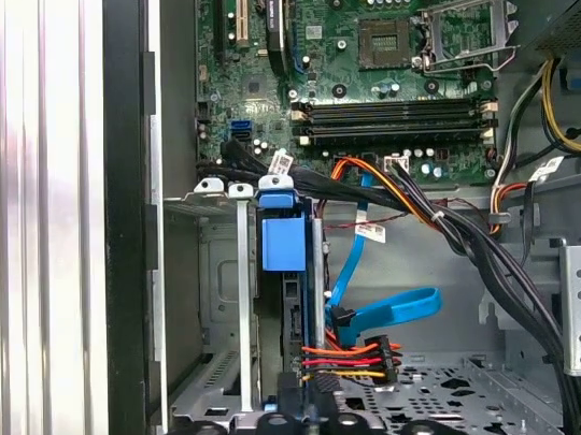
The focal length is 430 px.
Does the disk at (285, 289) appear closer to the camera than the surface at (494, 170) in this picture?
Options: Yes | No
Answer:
Yes
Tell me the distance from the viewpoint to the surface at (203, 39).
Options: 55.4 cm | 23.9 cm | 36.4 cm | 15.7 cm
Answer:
36.4 cm
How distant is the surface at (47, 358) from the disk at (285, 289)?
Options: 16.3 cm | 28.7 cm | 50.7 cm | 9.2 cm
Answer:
28.7 cm
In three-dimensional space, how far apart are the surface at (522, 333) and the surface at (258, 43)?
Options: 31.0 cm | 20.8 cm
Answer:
31.0 cm
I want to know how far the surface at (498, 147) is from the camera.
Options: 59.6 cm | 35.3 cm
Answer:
35.3 cm
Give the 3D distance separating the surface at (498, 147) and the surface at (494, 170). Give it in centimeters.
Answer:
2.1 cm
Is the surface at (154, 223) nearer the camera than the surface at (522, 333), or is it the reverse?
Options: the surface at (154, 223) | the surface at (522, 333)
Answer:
the surface at (154, 223)
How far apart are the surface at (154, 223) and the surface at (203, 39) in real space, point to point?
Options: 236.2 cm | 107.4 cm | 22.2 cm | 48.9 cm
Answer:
22.2 cm
